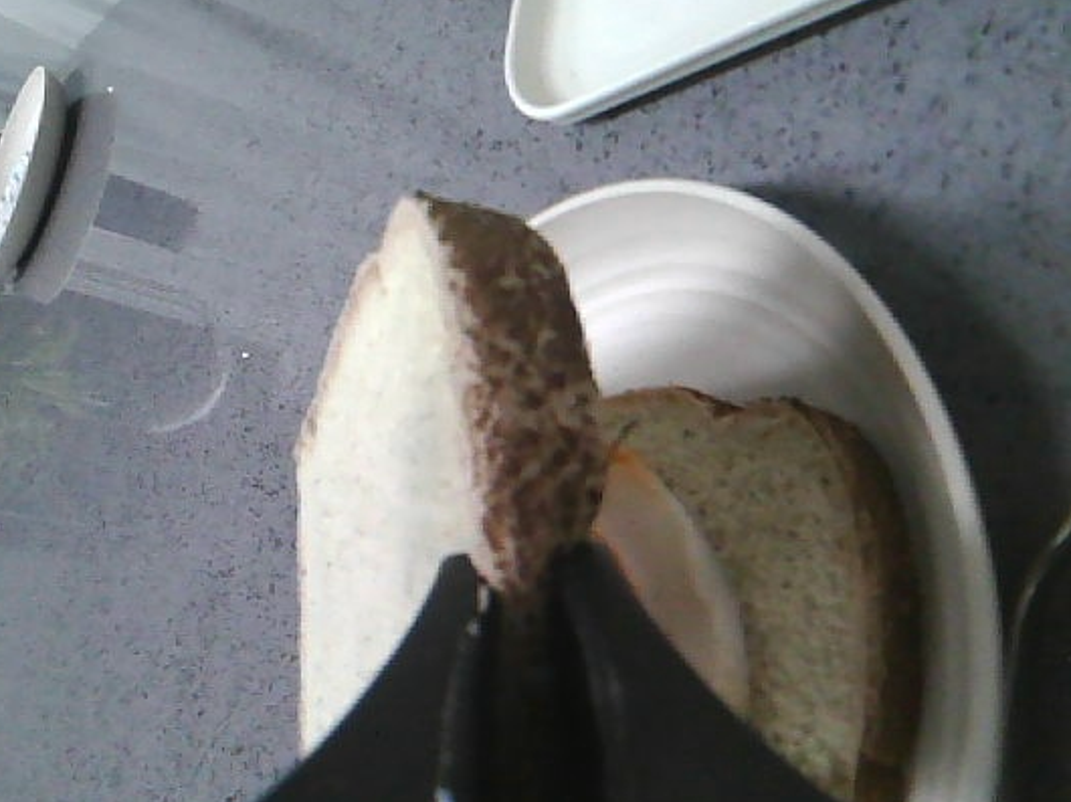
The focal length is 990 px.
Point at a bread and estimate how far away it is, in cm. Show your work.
Pixel: (779, 481)
Endpoints: (718, 401), (905, 766)
Size in pixels = √((905 − 718)² + (766 − 401)²) = 410 px
Physical size ≈ 6.6 cm
Distance = focal length × physical size ÷ size in pixels = 990 × 6.6 ÷ 410 = 15.9 cm
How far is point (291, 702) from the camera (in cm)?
29.9
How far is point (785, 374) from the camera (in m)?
0.19
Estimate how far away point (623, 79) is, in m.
0.24
